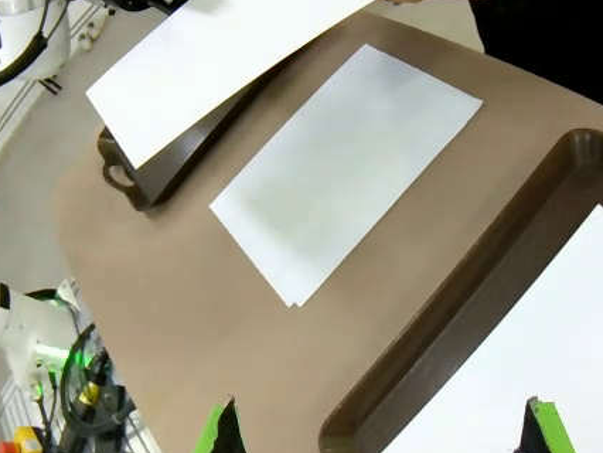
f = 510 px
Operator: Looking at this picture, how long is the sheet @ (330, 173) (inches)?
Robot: 11.8 inches
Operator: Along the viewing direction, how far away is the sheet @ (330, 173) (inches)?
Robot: 22.8 inches
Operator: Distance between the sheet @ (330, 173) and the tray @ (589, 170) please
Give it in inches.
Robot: 11.2 inches
